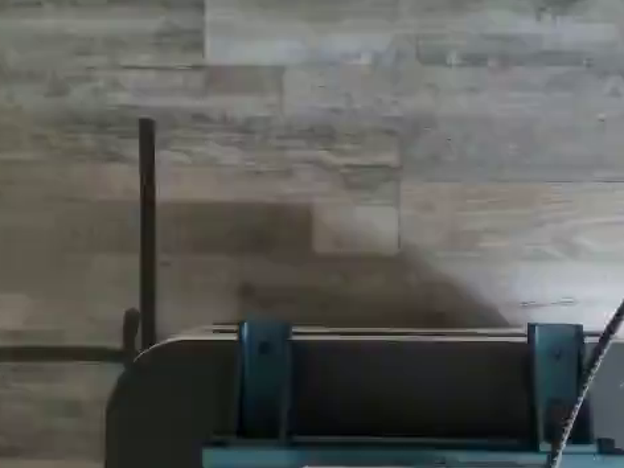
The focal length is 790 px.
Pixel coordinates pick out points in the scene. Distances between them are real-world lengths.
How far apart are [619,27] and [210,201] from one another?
1.796 feet

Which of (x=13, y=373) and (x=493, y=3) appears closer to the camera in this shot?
(x=493, y=3)

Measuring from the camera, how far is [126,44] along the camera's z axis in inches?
39.75

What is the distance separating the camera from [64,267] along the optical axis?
103.8cm

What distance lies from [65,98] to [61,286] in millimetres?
238

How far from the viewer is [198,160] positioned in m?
1.012

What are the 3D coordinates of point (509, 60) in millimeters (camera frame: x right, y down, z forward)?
(243, -214, 967)

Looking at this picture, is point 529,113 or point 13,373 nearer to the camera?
point 529,113

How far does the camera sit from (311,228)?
1.004 m

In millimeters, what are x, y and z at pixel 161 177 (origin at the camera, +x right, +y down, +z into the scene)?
(-190, -71, 1018)

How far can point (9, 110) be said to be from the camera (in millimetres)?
1029

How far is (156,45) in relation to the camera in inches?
39.63

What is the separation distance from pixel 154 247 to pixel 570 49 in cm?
57.4

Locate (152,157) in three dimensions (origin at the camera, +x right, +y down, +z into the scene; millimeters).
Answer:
(-201, -96, 1017)

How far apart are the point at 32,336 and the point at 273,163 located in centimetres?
38.1

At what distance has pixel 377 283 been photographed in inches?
39.40

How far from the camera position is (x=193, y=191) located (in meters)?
1.015

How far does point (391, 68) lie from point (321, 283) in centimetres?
28.3

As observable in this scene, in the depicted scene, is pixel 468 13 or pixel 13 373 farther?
pixel 13 373

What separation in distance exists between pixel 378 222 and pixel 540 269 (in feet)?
0.683

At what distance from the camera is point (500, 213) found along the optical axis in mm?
979
